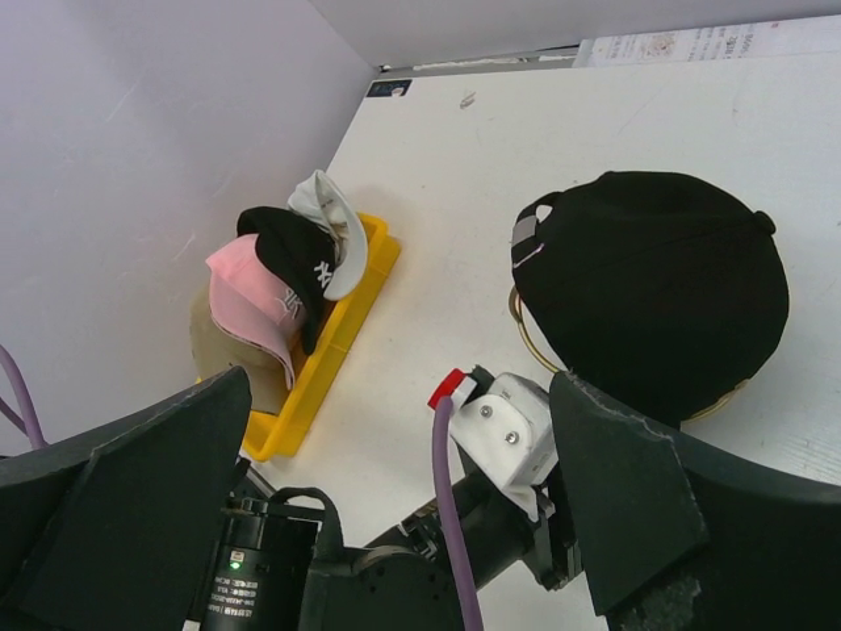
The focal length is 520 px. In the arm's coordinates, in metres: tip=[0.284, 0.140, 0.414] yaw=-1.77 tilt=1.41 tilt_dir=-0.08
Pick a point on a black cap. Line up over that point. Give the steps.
Black cap: at (657, 283)
Where the gripper would land: (680, 522)
Offset right in the image: about 0.053 m, after correcting for the viewing angle (in raw pixels, the point is left of the landing spot)
Offset up in the image: about 0.101 m
Image right, in the arm's axes = (cos(yaw), sin(yaw)) = (cos(-1.77), sin(-1.77)) = (-0.198, -0.980)
Image up, in the arm's axes = (-sin(yaw), cos(yaw)) = (0.980, -0.198)
Move = offset right * image right + offset up * image up = 0.053 * (-0.198, -0.980) + 0.101 * (0.980, -0.198) = (0.088, -0.072) m
Goal = tip + move = (0.284, 0.140) + (0.088, -0.072) = (0.372, 0.068) m
Distance to move = sqrt(0.088^2 + (-0.072)^2) = 0.114 m
Lined up to begin with (within 0.02 m)? 0.114 >= 0.02, so no
